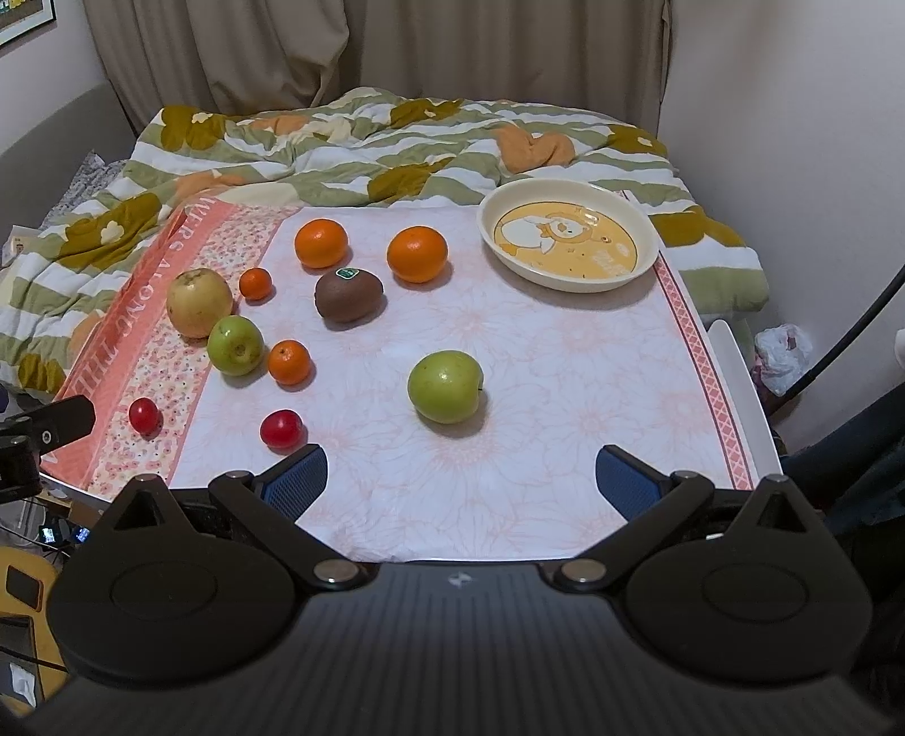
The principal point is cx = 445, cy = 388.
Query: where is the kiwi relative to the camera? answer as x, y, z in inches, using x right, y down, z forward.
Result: (-3.9, -1.8, 14.4)
